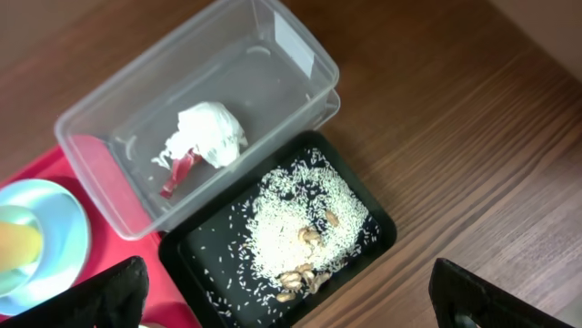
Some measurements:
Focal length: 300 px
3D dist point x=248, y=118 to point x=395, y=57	24.7 centimetres.
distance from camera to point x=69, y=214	42.4 centimetres.
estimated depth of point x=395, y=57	45.8 centimetres.
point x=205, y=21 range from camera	38.1 centimetres.
